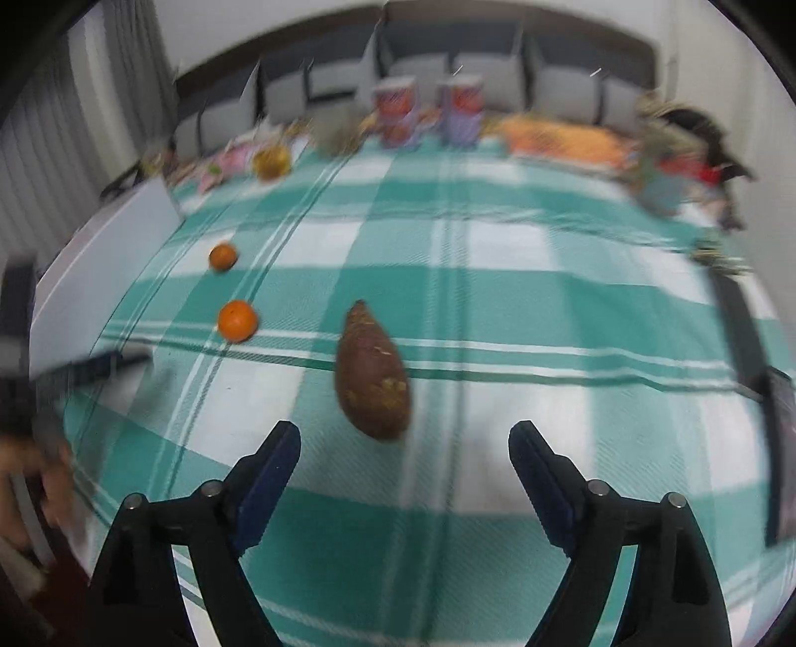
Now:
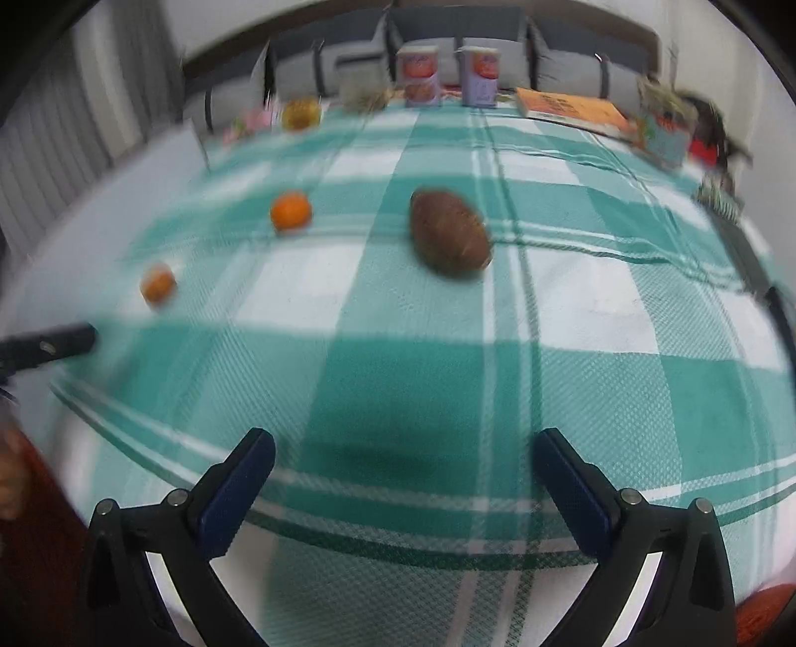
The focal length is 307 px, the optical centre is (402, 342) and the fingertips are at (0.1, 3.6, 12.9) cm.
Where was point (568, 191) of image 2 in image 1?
[536, 283]
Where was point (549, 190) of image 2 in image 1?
[514, 284]
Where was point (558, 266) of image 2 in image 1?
[500, 408]
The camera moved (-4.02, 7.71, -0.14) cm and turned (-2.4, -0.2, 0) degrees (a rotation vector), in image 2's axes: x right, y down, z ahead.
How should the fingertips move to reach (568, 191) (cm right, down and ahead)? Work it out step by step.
Match in image 1: (536, 283)
Lens distortion: too large to triangulate
Depth ≈ 21.7 cm
Right of the camera ≈ 14.5 cm
Down from the camera ≈ -13.2 cm
From the fingertips = (right, down, depth) - fingertips = (14.5, -13.2, 21.7) - (0.1, 3.6, 12.9) = (14.4, -16.8, 8.8) cm
If I closed now, would that point be between the fingertips? no
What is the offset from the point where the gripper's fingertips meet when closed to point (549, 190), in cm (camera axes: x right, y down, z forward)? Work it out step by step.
Match in image 1: (514, 284)
Lens distortion: too large to triangulate
Depth ≈ 21.8 cm
Right of the camera ≈ 12.6 cm
Down from the camera ≈ -13.0 cm
From the fingertips = (right, down, depth) - fingertips = (12.6, -13.0, 21.8) - (0.1, 3.6, 12.9) = (12.5, -16.6, 8.9) cm
If I closed now, would that point be between the fingertips? no
